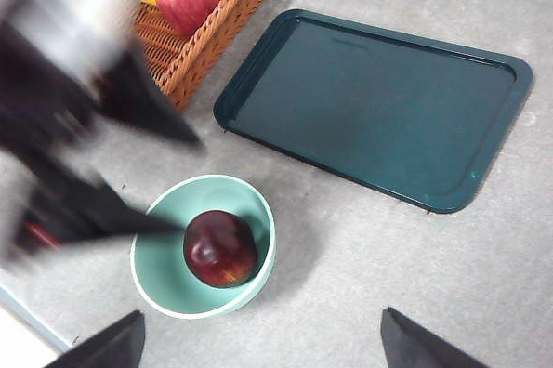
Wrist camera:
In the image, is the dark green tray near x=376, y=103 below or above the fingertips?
above
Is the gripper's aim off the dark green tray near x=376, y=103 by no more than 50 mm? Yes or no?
no
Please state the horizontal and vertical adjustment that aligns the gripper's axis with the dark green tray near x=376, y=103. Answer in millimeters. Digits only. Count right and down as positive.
[107, -33]
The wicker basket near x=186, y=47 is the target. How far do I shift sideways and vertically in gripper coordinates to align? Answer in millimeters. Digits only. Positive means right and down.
[-75, -82]
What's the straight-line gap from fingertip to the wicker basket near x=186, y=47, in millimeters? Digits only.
357
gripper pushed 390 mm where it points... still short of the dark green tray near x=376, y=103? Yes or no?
no
